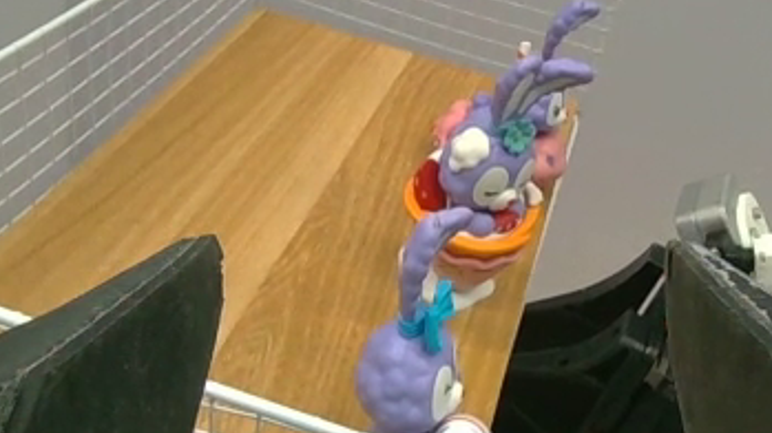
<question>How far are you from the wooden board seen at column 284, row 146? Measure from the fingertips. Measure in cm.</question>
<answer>Approximately 25.4 cm.</answer>
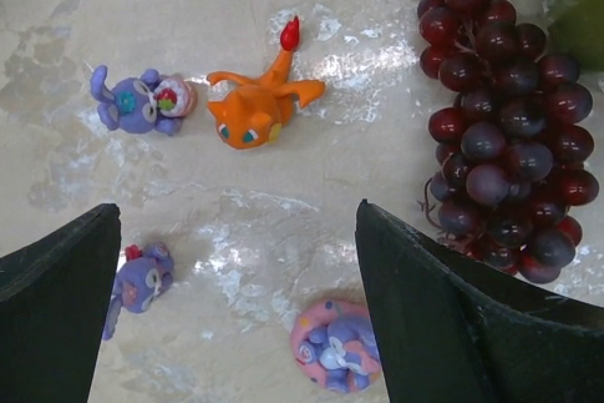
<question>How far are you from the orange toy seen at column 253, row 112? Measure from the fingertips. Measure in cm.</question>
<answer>Approximately 13.4 cm.</answer>
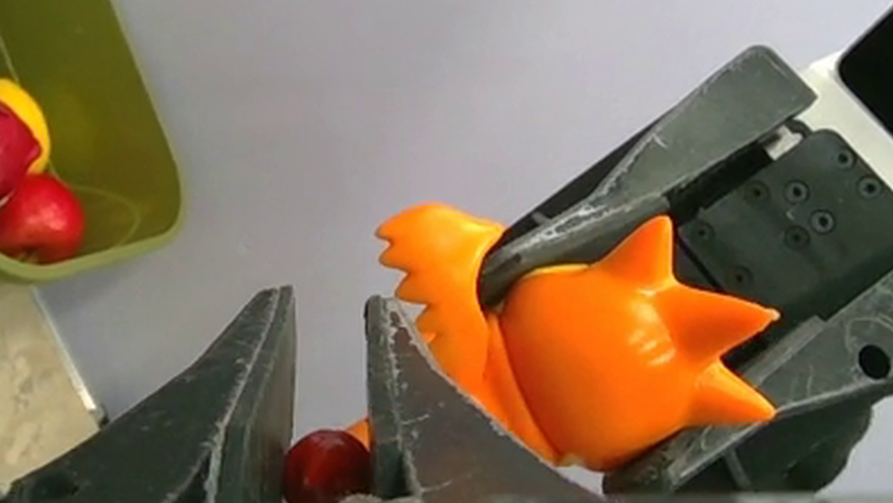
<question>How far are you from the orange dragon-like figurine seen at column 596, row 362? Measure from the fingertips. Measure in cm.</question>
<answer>Approximately 4.6 cm.</answer>
